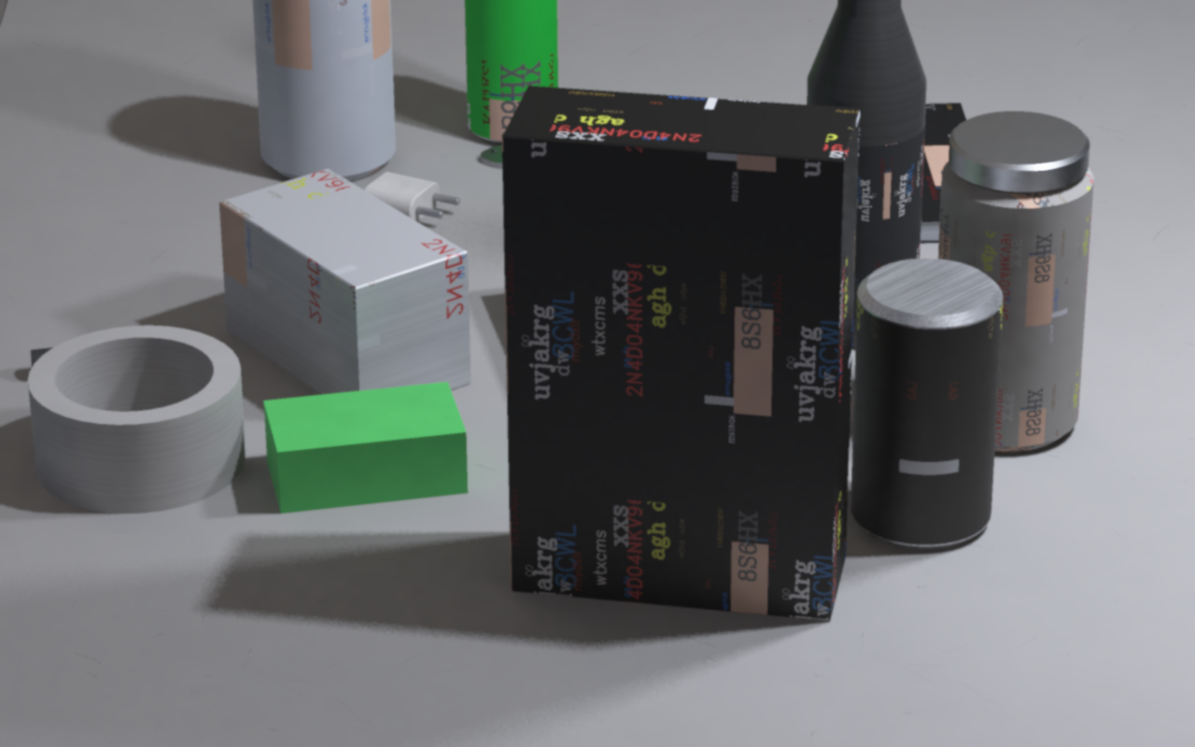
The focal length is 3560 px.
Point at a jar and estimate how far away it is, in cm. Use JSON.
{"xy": [1031, 256], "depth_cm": 167.9}
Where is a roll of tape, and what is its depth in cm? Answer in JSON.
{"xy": [137, 444], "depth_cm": 167.0}
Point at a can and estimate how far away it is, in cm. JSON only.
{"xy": [925, 402], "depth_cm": 161.3}
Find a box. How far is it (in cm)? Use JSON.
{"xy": [679, 348], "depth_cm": 154.8}
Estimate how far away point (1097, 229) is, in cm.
195.5
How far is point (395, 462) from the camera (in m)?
1.686
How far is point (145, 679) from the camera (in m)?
1.560
